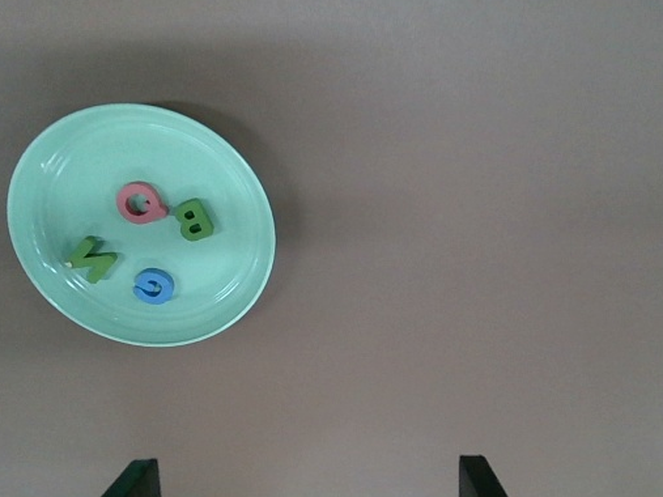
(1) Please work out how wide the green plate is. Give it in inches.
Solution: 7.7
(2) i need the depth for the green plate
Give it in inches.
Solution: 14.8
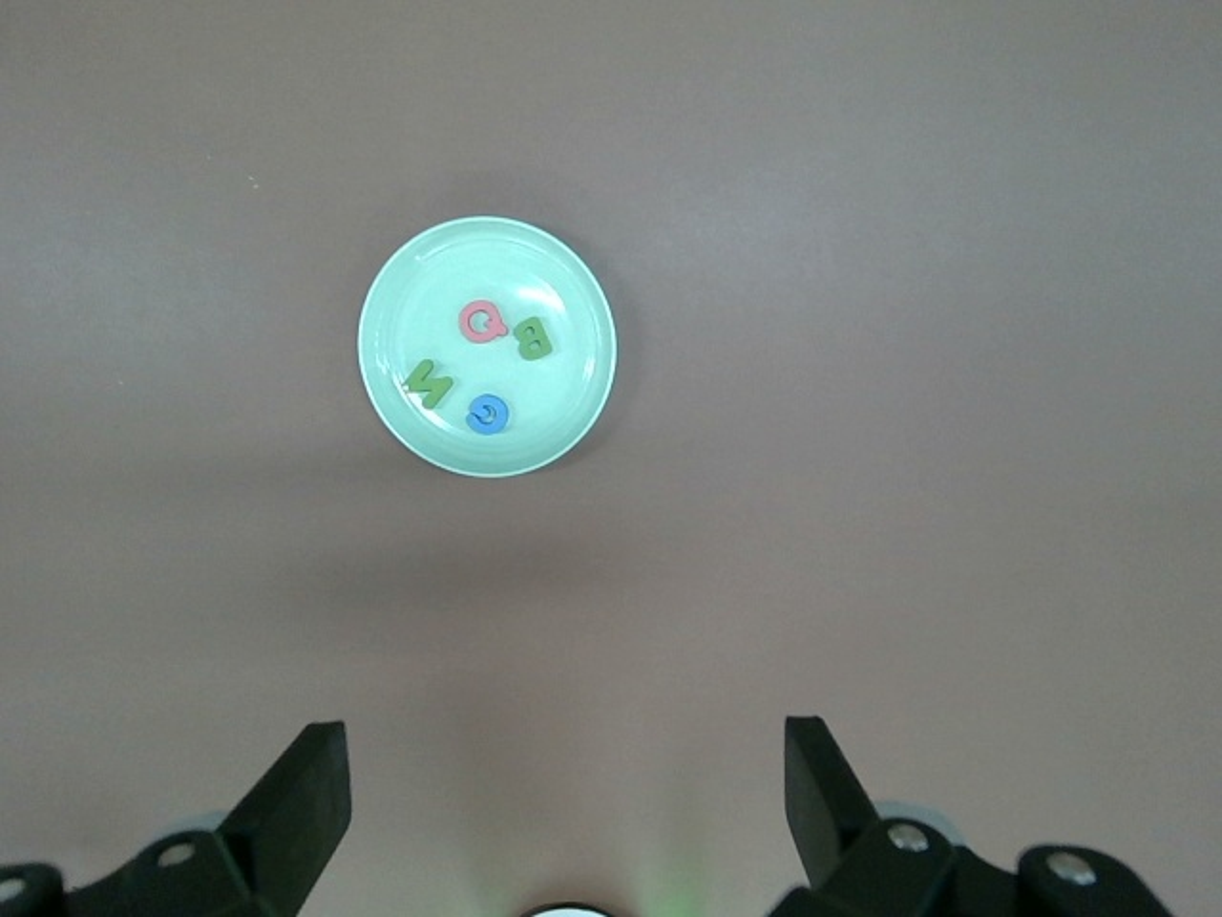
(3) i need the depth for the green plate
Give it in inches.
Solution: 23.1
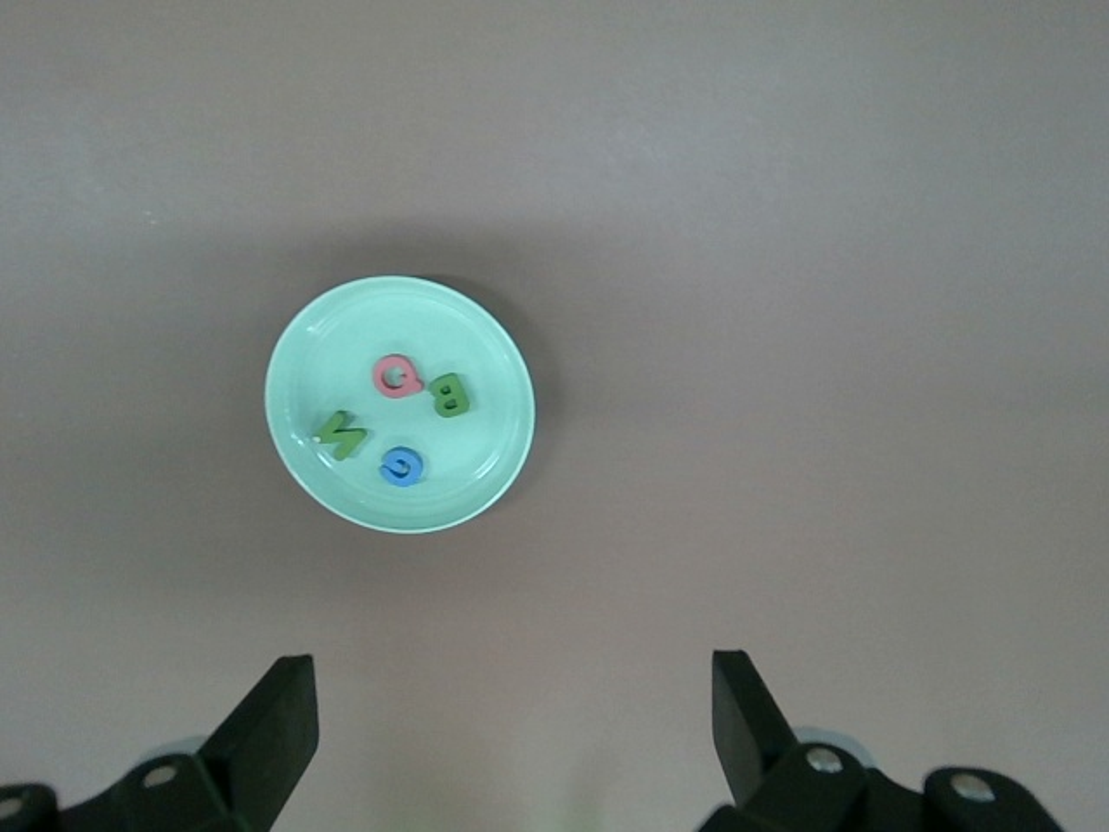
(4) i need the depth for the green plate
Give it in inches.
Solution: 20.2
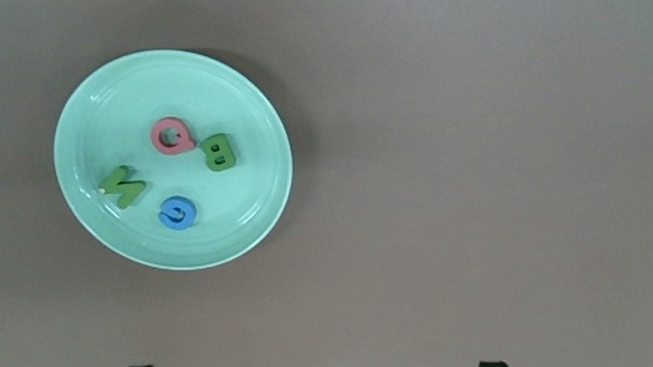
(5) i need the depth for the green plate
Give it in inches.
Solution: 18.3
